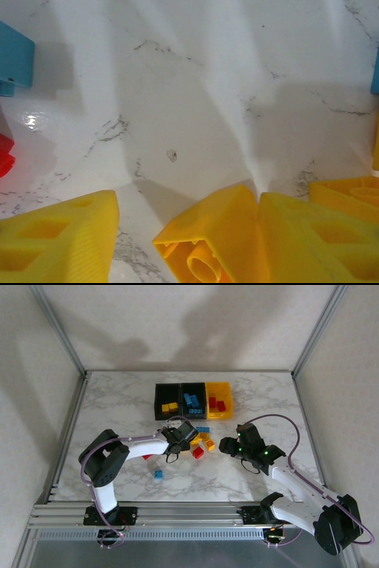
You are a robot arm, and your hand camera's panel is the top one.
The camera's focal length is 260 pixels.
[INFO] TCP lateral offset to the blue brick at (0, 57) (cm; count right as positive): -6.2
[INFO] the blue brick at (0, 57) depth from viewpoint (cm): 8.3
